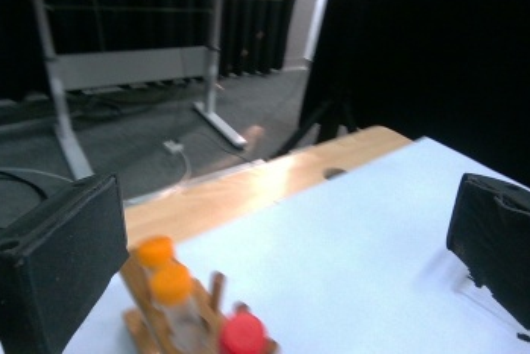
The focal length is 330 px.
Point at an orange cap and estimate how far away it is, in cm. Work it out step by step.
Location: (170, 281)
Endpoints: (153, 290), (190, 278)
Apparent size = sqrt((190 - 153)^2 + (290 - 278)^2) = 39 px
Actual size: about 1.9 cm
Distance from the camera = focal length * actual size / apparent size = 330 * 1.9 / 39 = 16.1 cm
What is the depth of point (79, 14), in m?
1.59
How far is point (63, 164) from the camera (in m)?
1.40
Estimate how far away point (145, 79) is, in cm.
161.6
